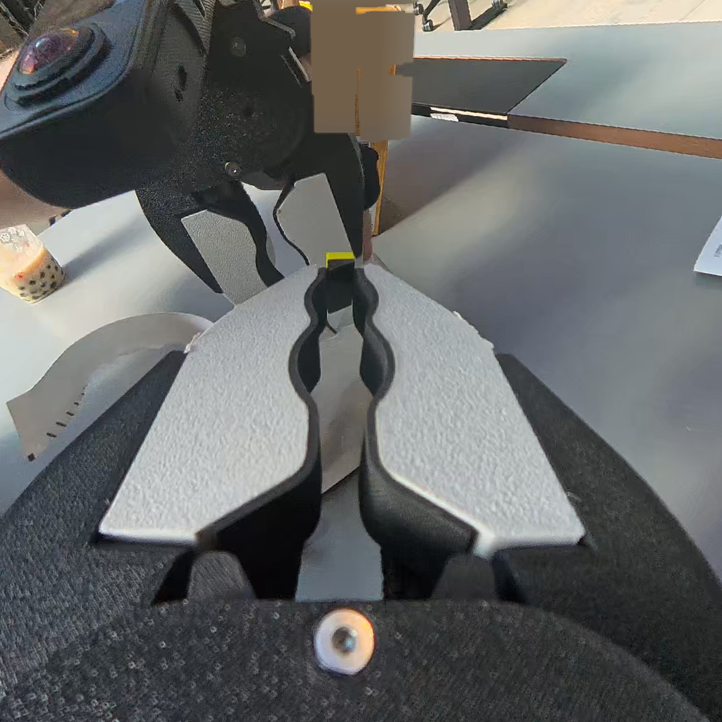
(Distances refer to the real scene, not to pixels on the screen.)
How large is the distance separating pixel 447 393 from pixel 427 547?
2.6 cm

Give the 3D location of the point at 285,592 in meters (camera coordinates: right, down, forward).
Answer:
(-0.036, 0.106, 0.238)

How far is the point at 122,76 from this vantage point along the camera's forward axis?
0.087 metres

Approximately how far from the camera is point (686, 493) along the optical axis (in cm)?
20.5

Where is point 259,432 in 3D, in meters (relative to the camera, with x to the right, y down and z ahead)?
(-0.017, 0.011, 0.078)

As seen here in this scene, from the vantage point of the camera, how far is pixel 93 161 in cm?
9.7

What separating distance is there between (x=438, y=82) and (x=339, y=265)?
18.94 inches

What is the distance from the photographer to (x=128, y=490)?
0.069m

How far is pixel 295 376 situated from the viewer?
89mm

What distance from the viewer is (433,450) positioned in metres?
0.078

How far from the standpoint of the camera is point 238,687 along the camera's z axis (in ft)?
0.162

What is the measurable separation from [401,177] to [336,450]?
26.7 centimetres

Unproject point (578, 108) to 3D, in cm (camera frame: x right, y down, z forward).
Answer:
(18.0, -21.3, 38.6)

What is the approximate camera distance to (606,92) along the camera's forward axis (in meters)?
0.385

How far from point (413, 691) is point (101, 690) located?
3.0 centimetres

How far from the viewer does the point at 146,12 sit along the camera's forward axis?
96mm
